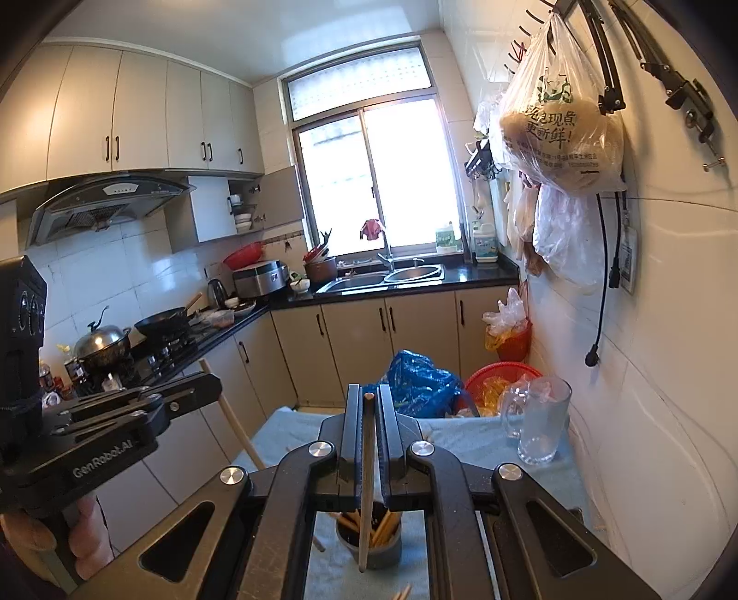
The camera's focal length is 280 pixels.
What's the camera's distance to the surface at (215,156)? Use metres. Tell me briefly.
Maybe 1.38 meters.
What's the camera's distance to the surface at (322,281)? Use metres. Tell me briefly.
It's 1.88 meters away.
How far from the camera would you say the surface at (269,267) is? Use metres. Tell me briefly.
About 1.67 meters.
What's the camera depth reading for the surface at (382,85)? Use metres. Tell me briefly.
Depth: 1.58 meters.
is the surface at (544,217) closer than 0.3 meters to the camera
(Y/N)
N
Less than 4 meters between the lens and the surface at (404,148)? (Y/N)
Y
Are the camera and the surface at (366,227) separated by more than 1 meter? (Y/N)
Y
How far do you reckon the surface at (215,156) is from the surface at (269,267)? Use metres. Tell me briefly.
My estimate is 0.82 meters.
